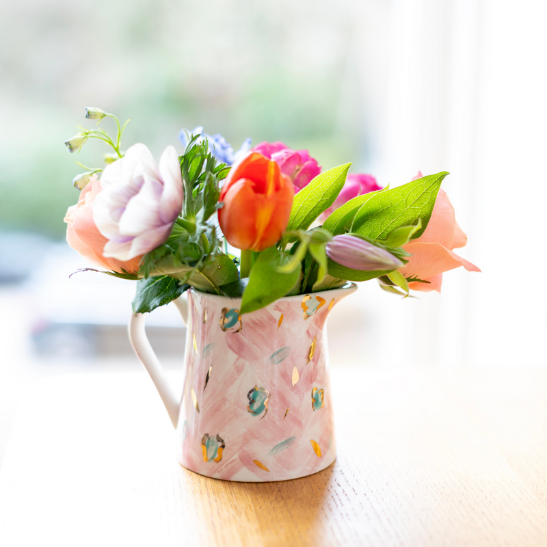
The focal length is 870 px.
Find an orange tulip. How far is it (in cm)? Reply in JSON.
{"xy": [255, 203], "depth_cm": 47.2}
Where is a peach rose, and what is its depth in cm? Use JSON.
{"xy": [435, 248], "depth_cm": 52.4}
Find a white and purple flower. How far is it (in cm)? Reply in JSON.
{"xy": [138, 202], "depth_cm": 46.9}
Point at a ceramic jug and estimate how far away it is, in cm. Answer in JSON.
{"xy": [251, 385], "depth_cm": 54.7}
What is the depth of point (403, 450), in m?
0.635
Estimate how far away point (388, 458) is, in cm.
62.3
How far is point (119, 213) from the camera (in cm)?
48.3
